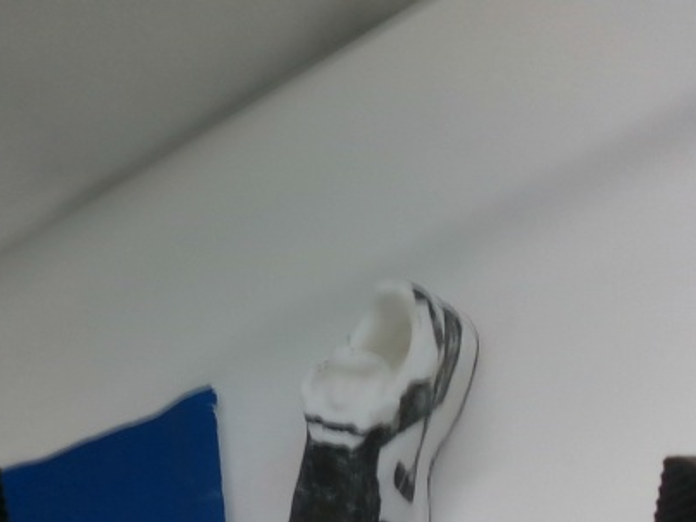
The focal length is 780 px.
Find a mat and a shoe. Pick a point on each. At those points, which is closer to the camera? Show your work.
Mat: at (130, 507), depth: about 42.1 cm
Shoe: at (372, 457), depth: about 30.3 cm
Depths: 30.3 < 42.1
Answer: shoe
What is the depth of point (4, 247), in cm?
59.8
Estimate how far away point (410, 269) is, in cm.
40.6
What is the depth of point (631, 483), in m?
0.303
